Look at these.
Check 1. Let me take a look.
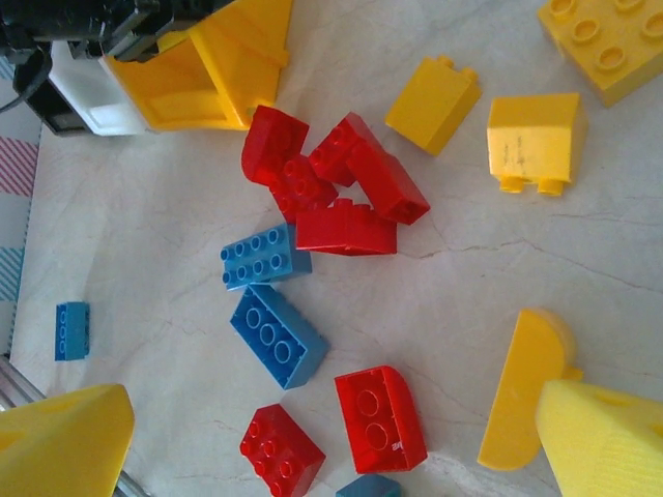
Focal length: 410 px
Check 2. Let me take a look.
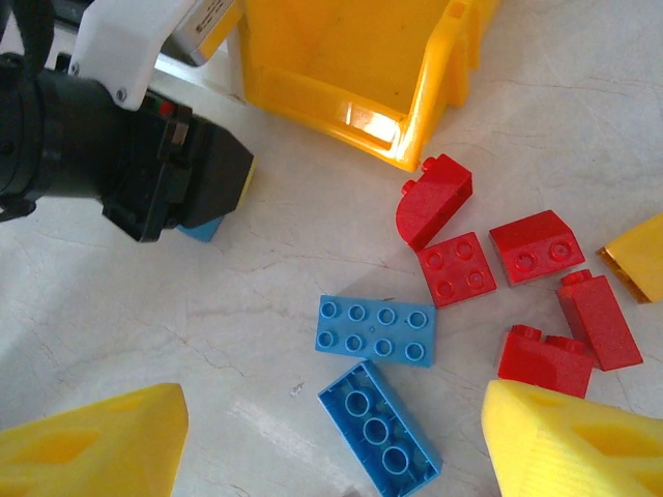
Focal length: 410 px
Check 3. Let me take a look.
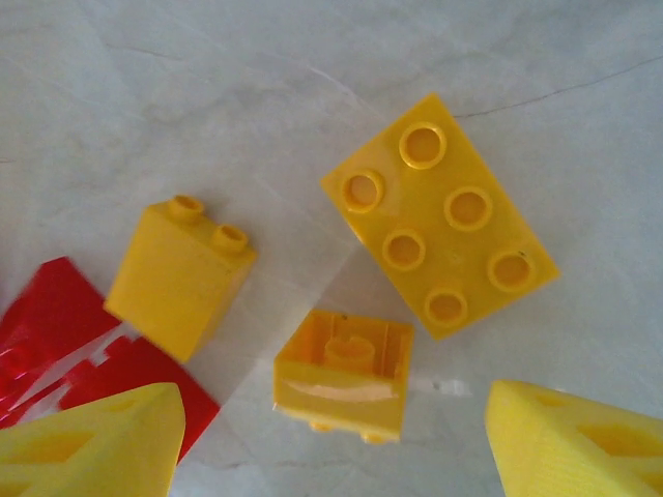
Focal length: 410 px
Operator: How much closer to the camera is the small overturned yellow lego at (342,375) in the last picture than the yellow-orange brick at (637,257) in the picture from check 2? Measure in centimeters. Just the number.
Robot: 9
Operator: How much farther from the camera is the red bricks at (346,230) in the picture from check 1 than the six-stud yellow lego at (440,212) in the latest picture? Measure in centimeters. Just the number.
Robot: 10
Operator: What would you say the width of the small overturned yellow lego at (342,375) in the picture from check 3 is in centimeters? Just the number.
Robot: 3
